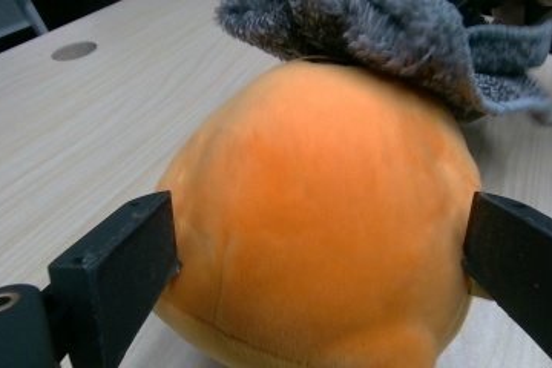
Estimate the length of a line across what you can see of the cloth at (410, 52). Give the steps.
Real size: about 14.0 cm
Edges: (216, 16), (526, 74)
Size in pixels = sqrt((526 - 216)^2 + (74 - 16)^2) = 315 px
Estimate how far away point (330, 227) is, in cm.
8.2
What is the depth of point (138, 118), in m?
0.278
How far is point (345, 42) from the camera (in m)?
0.106
